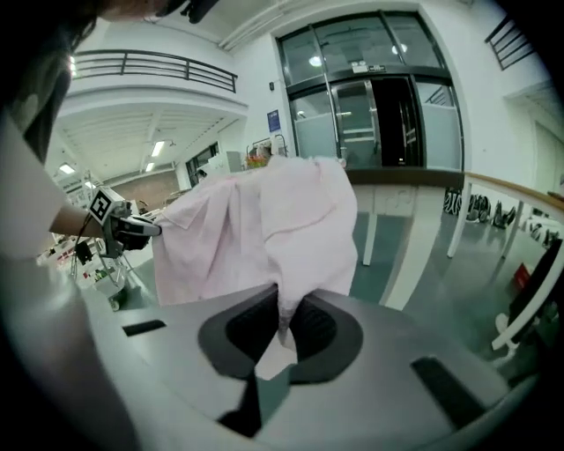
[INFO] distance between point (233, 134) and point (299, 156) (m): 2.0
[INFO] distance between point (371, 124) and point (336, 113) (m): 0.7
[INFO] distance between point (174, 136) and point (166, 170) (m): 3.5
